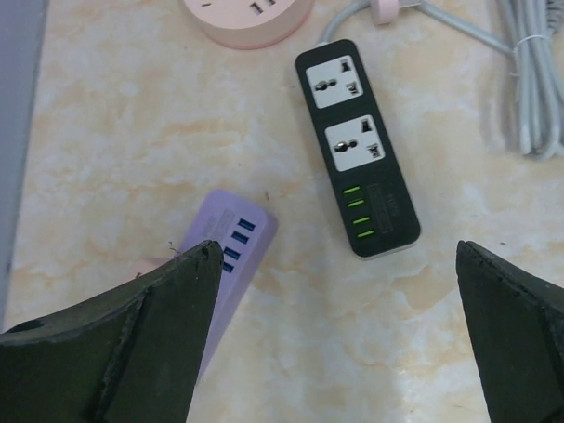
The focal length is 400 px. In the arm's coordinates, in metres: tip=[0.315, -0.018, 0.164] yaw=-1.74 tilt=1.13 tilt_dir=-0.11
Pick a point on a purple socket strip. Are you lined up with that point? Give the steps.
Purple socket strip: at (231, 222)
Where the gripper would land if lowered straight down: (364, 277)
Offset right in the picture ≈ -0.088 m
Offset up in the picture ≈ 0.035 m
Picture right, in the arm's axes = (cos(yaw), sin(yaw)) = (cos(-1.74), sin(-1.74)) = (-0.168, -0.986)
Picture up, in the arm's axes = (-sin(yaw), cos(yaw)) = (0.986, -0.168)
Move = offset right × picture right + offset up × picture up = -0.088 × (-0.168, -0.986) + 0.035 × (0.986, -0.168) = (0.049, 0.081) m
New position = tip + move = (0.315, -0.018) + (0.049, 0.081) = (0.364, 0.063) m
Length of the move = √(0.049² + 0.081²) = 0.095 m
Lined up (within 0.02 m)? 0.095 ≥ 0.02, so no
